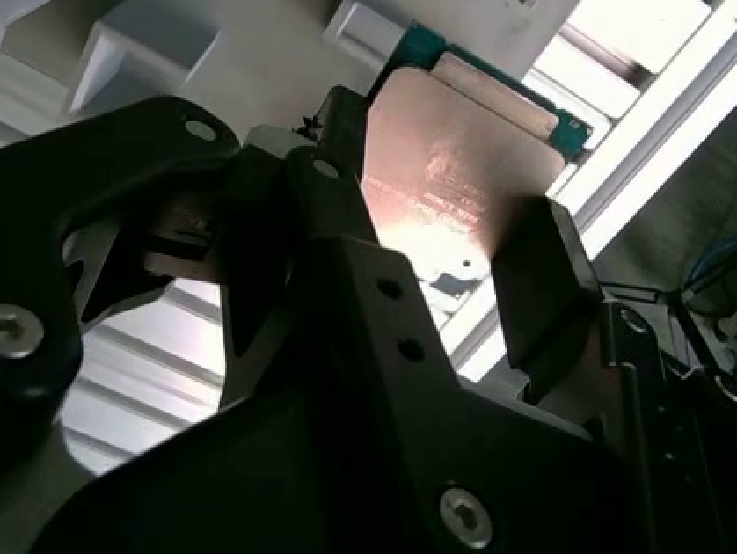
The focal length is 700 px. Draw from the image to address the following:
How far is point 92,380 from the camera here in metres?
0.374

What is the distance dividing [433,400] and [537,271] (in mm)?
70

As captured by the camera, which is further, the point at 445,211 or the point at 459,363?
the point at 459,363

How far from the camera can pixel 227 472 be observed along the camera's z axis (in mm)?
67

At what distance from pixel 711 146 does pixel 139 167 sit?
4.166 feet

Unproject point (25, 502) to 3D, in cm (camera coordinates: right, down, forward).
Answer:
(-3.0, 2.0, 6.4)

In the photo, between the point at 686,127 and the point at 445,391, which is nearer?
the point at 445,391

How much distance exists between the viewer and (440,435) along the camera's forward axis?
7.0 centimetres

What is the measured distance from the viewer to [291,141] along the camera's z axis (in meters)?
0.121

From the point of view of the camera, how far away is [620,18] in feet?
0.834

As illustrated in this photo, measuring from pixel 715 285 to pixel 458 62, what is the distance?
1.330 m

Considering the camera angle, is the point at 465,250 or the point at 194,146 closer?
the point at 194,146

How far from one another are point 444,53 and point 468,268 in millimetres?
49

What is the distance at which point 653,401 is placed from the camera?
0.095 meters

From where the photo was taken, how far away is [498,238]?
0.496 feet

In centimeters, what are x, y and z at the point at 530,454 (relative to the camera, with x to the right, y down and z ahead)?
(1.9, 2.1, 8.3)

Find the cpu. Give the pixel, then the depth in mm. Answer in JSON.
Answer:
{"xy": [444, 157], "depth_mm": 142}

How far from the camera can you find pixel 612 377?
0.100m
